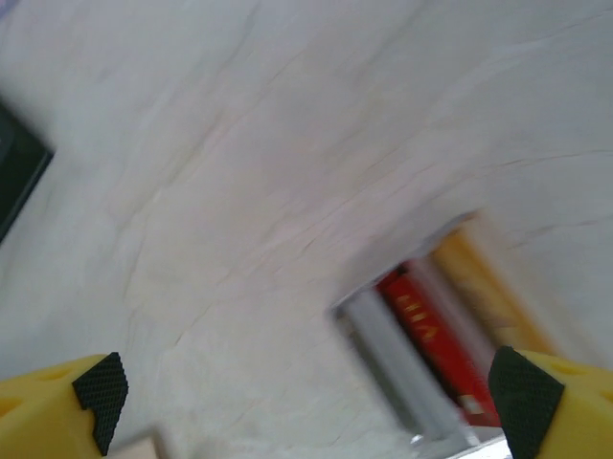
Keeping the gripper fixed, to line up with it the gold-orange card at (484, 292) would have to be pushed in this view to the left.
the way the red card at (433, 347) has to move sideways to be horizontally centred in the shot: left.
